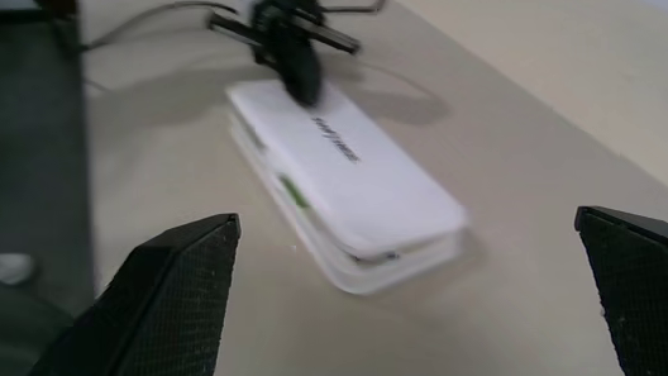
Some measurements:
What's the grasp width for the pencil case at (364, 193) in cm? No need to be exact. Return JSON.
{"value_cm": 10}
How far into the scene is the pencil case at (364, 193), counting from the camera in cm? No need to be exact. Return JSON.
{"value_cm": 31}
